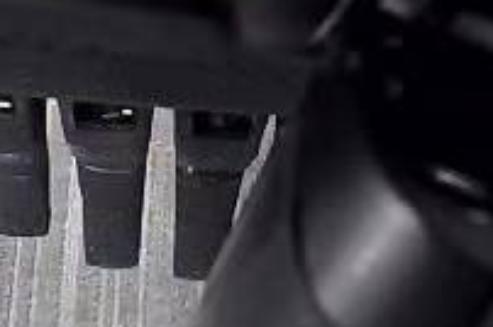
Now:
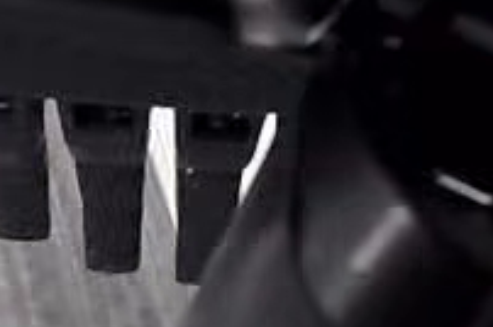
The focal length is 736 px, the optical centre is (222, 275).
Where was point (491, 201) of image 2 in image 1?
on the gripper
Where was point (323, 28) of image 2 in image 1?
on the gripper
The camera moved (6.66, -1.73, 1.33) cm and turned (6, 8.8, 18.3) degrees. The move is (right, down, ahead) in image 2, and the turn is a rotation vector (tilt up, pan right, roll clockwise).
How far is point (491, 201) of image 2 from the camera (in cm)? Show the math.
Same point in image 1: it moves with the camera, so can't triangulate
Estimated depth ≈ 5.2 cm
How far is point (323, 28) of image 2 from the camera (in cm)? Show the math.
Same point in image 1: it moves with the camera, so can't triangulate
Estimated depth ≈ 5.7 cm
